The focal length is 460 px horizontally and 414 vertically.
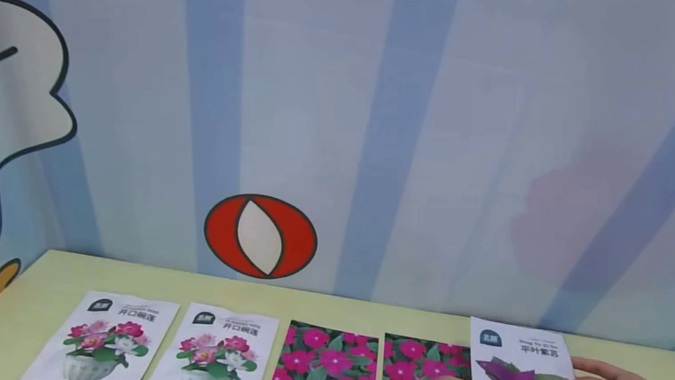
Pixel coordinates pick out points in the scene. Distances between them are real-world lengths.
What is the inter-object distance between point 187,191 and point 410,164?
263 millimetres

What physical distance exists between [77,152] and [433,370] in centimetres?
50.0

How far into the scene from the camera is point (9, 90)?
50.6cm

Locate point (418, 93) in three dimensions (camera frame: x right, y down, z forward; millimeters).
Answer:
(78, -102, 460)

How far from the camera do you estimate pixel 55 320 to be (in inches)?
19.77

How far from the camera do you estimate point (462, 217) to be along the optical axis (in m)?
0.53

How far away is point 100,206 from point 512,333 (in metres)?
0.53

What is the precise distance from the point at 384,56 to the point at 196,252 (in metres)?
0.35

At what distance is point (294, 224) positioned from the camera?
561 millimetres

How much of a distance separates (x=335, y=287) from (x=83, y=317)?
0.987 feet

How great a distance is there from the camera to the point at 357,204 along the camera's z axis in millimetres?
537

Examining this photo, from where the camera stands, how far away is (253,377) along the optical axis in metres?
0.47

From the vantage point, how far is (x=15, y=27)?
0.48 metres

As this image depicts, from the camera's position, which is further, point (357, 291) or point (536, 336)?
point (357, 291)

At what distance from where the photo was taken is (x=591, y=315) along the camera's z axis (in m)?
0.59

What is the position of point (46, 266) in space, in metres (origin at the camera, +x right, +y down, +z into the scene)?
(-0.368, 0.106, 0.576)

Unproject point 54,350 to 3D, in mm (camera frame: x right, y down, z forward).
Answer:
(-296, 184, 464)

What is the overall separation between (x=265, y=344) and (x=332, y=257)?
145mm

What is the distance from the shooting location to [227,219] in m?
0.56
